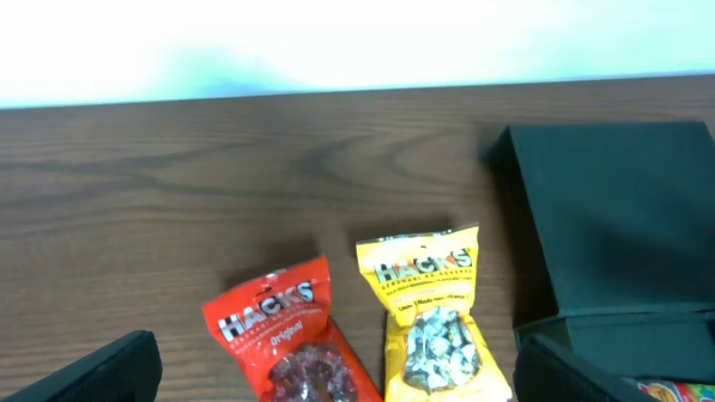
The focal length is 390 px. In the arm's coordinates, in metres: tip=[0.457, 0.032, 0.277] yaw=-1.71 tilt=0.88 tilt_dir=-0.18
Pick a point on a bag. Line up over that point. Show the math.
Bag: pixel (268, 322)
Where the gripper would land: (317, 378)
Gap right in the picture ≈ -0.042 m
Gap up in the picture ≈ 0.043 m
Picture right, in the arm's axes = (cos(yaw), sin(yaw)) = (cos(-1.71), sin(-1.71)) = (-0.139, -0.990)
Picture up, in the arm's axes = (-sin(yaw), cos(yaw)) = (0.990, -0.139)
Move = gap right × picture right + gap up × picture up = -0.042 × (-0.139, -0.990) + 0.043 × (0.990, -0.139) = (0.048, 0.036) m
Target = tip + move = (0.457, 0.032) + (0.048, 0.036) = (0.505, 0.068) m
Distance to move = √(0.048² + 0.036²) = 0.060 m
Already lined up (within 0.02 m)? 0.060 ≥ 0.02, so no
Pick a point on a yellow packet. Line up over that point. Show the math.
Yellow packet: pixel (444, 377)
Where the gripper would land: (317, 378)
Gap right in the picture ≈ 0.110 m
Gap up in the picture ≈ 0.002 m
Picture right, in the arm's axes = (cos(yaw), sin(yaw)) = (cos(-1.71), sin(-1.71)) = (-0.139, -0.990)
Picture up, in the arm's axes = (-sin(yaw), cos(yaw)) = (0.990, -0.139)
Move = gap right × picture right + gap up × picture up = 0.110 × (-0.139, -0.990) + 0.002 × (0.990, -0.139) = (-0.013, -0.109) m
Target = tip + move = (0.457, 0.032) + (-0.013, -0.109) = (0.444, -0.077) m
Distance to move = √((-0.013)² + (-0.109)²) = 0.110 m
Already lined up (within 0.02 m)? 0.110 ≥ 0.02, so no
